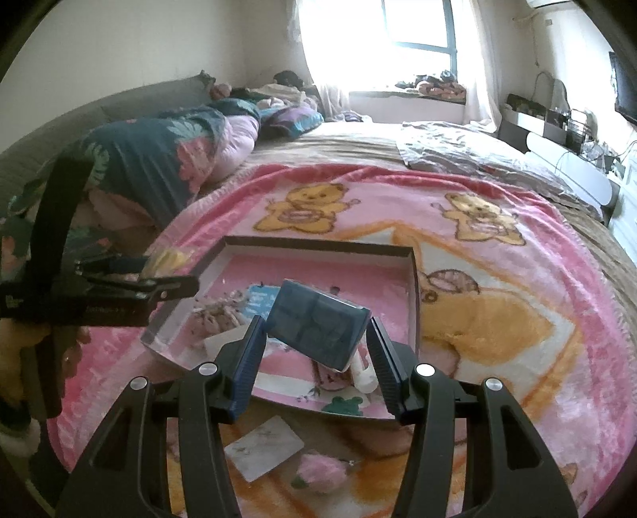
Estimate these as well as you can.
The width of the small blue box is 2.9 centimeters.
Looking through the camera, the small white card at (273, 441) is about 16.5 centimeters away.
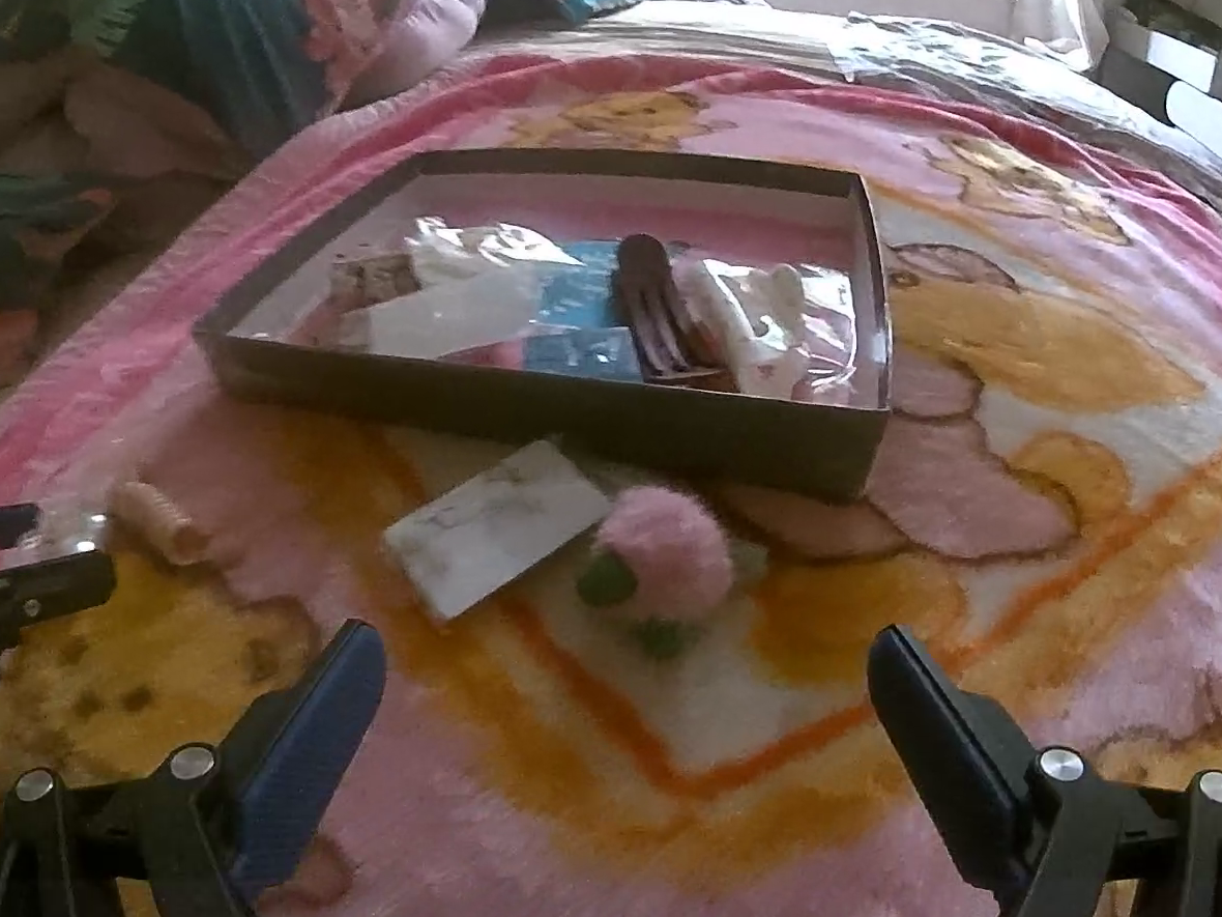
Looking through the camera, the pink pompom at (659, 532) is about 16.1 centimeters away.
